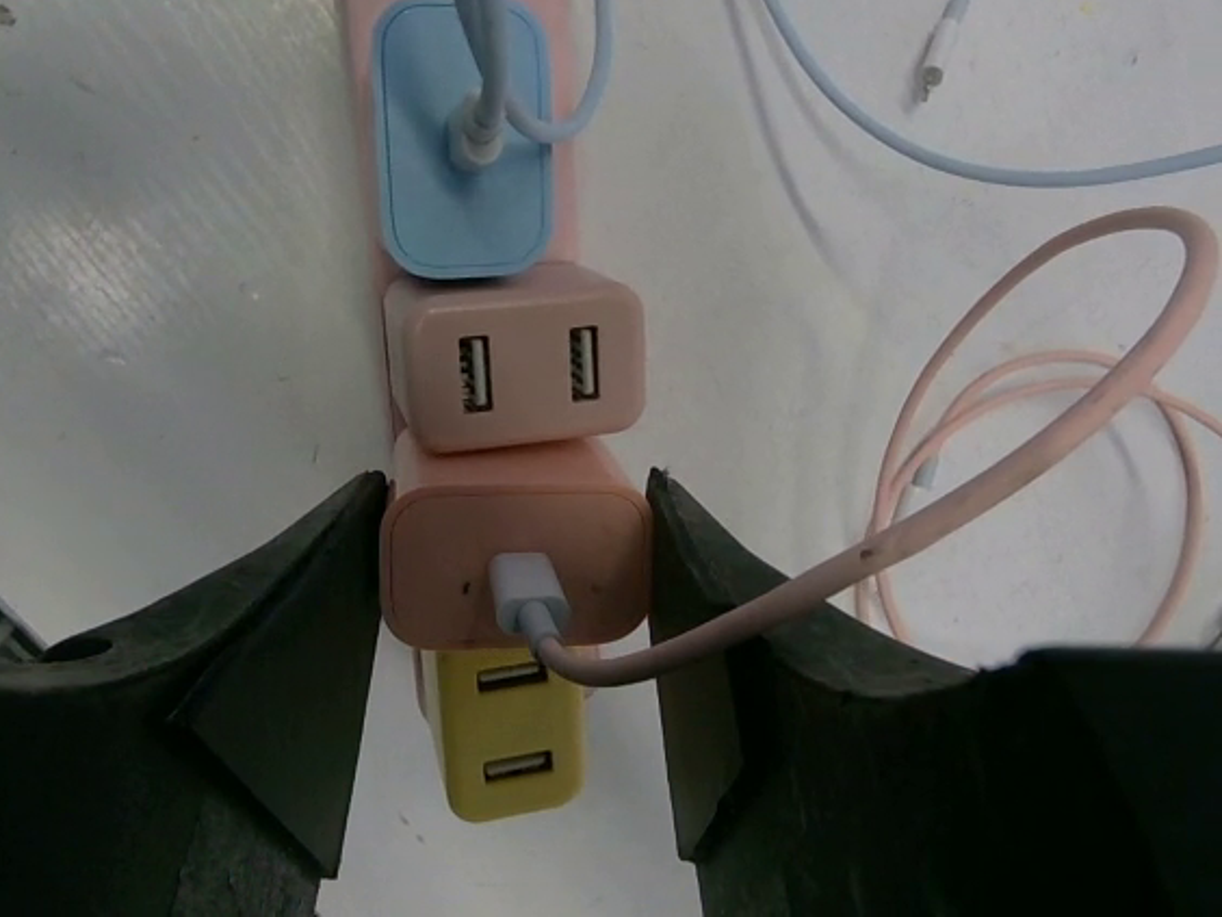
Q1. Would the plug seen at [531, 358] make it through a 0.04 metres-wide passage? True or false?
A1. true

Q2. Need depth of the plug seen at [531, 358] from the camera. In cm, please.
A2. 13.7

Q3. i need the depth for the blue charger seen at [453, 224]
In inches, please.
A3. 5.2

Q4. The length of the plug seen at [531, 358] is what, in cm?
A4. 4.1

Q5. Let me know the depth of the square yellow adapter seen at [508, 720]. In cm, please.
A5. 14.8

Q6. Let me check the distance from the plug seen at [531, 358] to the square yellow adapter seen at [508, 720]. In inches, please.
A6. 2.5

